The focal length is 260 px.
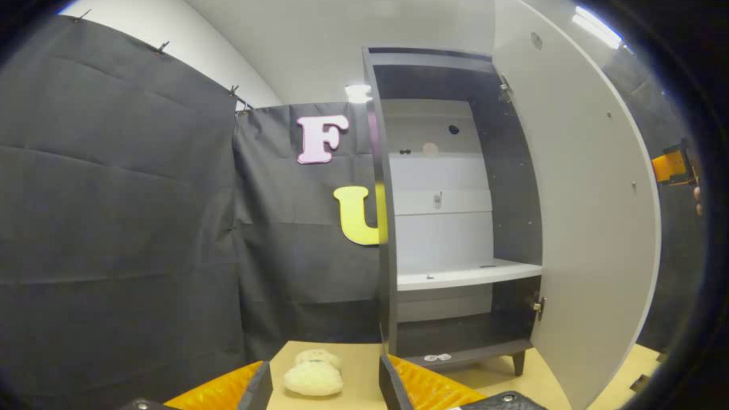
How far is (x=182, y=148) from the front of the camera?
81.4cm

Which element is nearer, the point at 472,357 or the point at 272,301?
the point at 472,357

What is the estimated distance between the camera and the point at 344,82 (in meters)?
2.722

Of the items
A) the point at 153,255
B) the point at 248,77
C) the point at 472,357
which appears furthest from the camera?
the point at 248,77

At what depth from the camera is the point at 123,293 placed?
46.6cm

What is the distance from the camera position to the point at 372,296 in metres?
1.042

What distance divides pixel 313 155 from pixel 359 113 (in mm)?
402

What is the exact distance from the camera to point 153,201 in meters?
0.652

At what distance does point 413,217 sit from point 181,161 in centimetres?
88.9

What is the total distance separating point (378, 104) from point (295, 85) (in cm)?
264.0

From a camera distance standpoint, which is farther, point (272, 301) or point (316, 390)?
point (272, 301)

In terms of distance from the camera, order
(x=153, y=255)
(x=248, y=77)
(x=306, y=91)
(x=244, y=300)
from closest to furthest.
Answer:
(x=153, y=255) → (x=244, y=300) → (x=248, y=77) → (x=306, y=91)

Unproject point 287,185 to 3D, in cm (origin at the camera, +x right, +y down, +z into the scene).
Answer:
(-34.7, -10.7, 112.2)

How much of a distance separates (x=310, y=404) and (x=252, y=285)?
0.671 metres

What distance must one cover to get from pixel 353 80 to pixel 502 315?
2943 mm

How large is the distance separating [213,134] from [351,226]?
0.823m

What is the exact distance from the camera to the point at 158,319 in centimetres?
55.9

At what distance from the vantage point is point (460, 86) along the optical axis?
689 mm

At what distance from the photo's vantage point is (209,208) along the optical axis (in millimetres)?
904

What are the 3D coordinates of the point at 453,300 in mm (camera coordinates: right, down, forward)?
(296, 331, 725)

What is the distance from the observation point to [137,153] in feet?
1.988

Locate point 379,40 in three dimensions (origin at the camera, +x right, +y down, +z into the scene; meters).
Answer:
(0.244, -1.838, 2.028)
